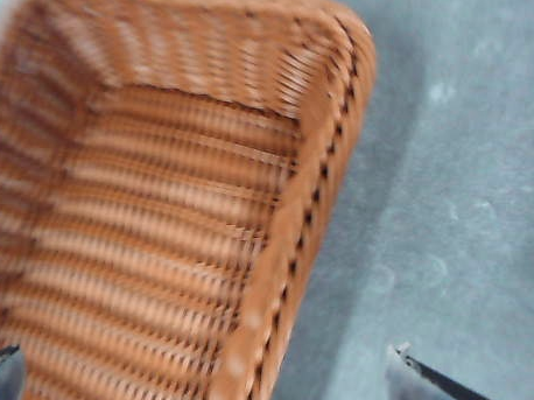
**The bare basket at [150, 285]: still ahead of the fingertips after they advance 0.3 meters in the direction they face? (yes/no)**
no

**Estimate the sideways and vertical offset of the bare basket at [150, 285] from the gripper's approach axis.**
0.034 meters left, 0.040 meters down

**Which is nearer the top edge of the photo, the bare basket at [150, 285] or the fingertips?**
the bare basket at [150, 285]

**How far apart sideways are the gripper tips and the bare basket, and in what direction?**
0.034 meters left

